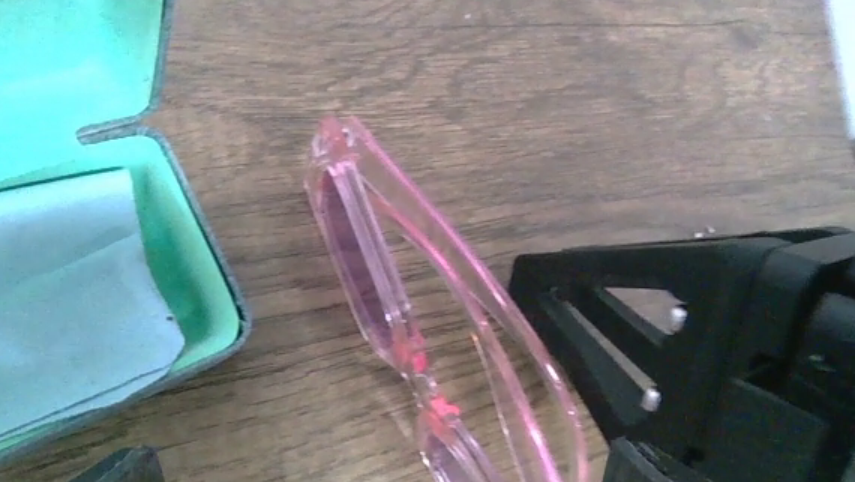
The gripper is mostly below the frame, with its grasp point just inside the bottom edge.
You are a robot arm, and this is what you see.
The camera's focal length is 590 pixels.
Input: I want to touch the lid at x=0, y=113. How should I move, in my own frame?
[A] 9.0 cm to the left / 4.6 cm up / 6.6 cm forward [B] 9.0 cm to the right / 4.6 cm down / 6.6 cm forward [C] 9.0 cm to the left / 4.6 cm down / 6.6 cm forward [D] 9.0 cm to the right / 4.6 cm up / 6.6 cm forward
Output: [A] 9.0 cm to the left / 4.6 cm up / 6.6 cm forward
